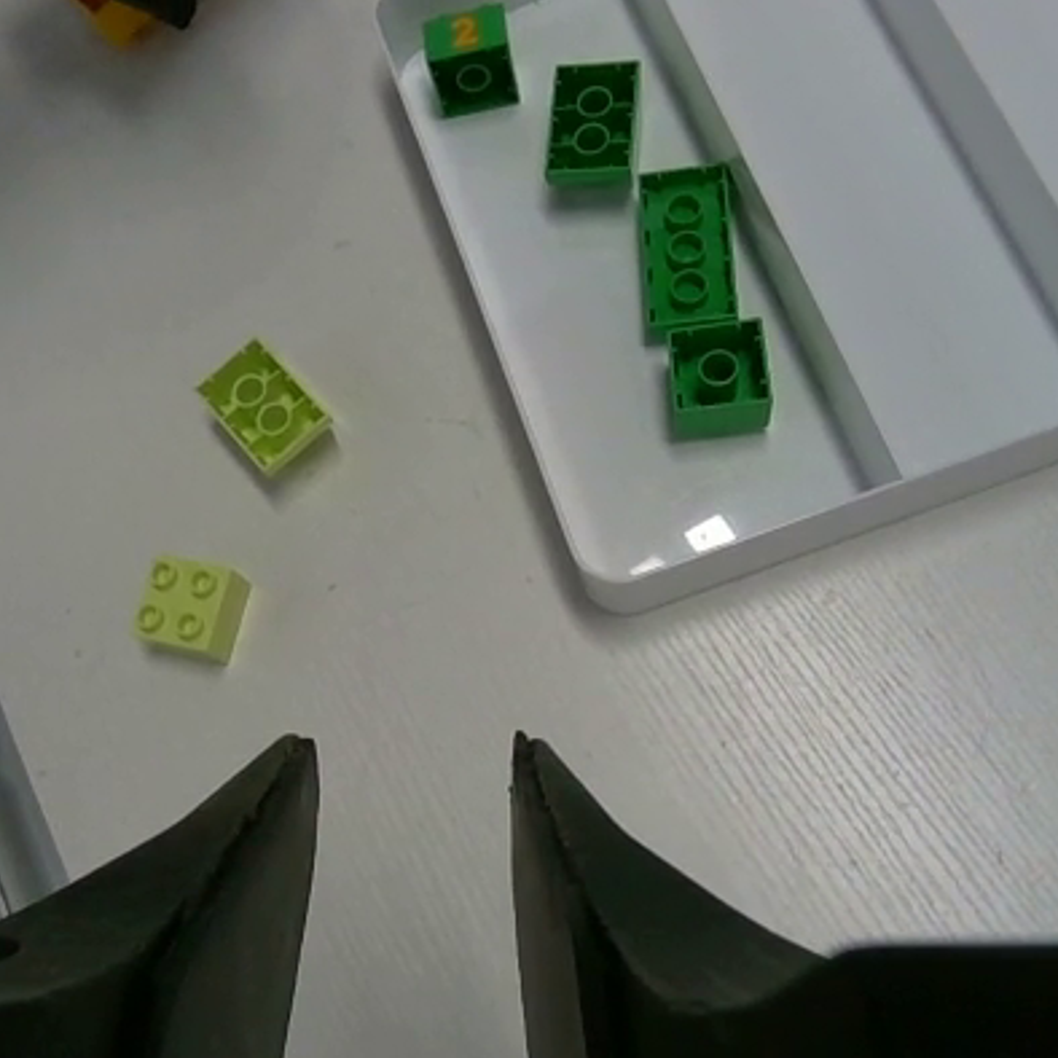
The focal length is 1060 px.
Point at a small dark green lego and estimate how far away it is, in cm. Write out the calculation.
Pixel: (471, 68)
Opposite edges: (428, 68), (507, 54)
Span in the image = √((507 − 428)² + (68 − 54)²) = 80 px
True span ≈ 3.1 cm
Distance from the camera = focal length × true span ÷ span in the image = 1060 × 3.1 ÷ 80 = 41.1 cm
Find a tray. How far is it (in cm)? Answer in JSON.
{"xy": [1027, 234], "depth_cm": 35.6}
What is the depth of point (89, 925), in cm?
8.2
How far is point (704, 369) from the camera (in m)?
0.35
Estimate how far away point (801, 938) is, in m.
0.32
